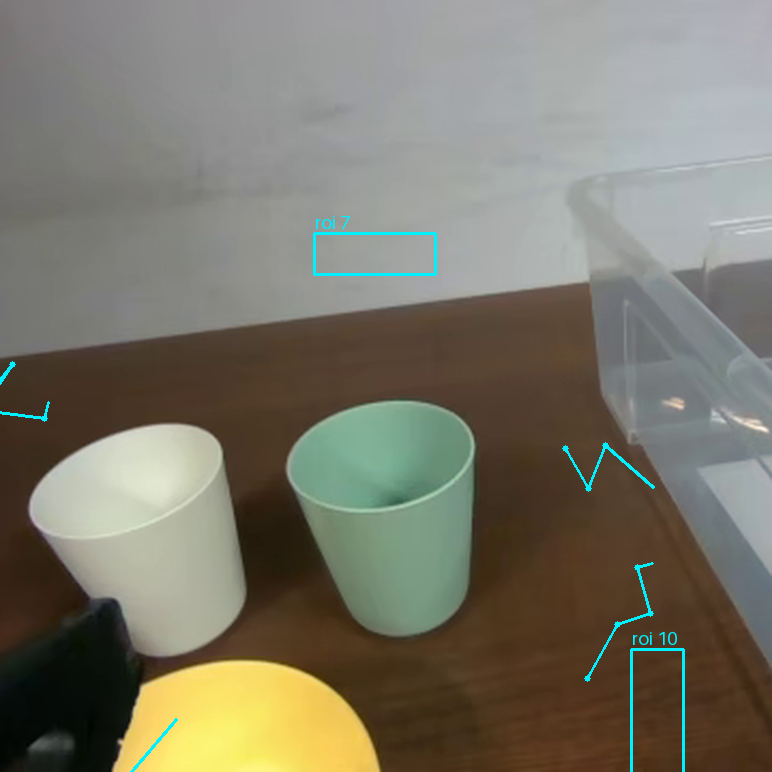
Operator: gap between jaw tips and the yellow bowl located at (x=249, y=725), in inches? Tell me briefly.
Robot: Something like 7.8 inches.
